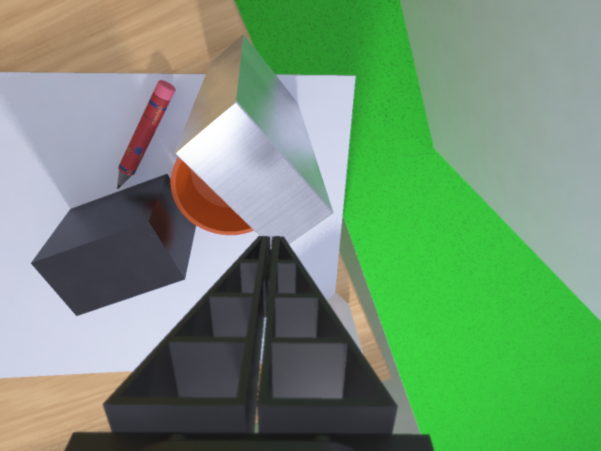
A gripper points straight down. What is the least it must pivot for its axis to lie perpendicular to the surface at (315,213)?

around 0°

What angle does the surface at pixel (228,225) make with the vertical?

around 17°

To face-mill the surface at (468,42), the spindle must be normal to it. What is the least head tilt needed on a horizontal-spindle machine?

around 0°

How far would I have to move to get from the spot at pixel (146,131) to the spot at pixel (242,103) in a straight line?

around 23.5 centimeters

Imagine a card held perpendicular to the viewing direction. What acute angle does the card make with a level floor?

around 32°

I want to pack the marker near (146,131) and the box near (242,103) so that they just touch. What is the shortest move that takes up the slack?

around 4.0 centimeters

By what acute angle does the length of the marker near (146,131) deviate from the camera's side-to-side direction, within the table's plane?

around 57°

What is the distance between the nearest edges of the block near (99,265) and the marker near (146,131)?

around 0.5 centimeters

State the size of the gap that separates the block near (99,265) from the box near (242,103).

around 11.2 centimeters

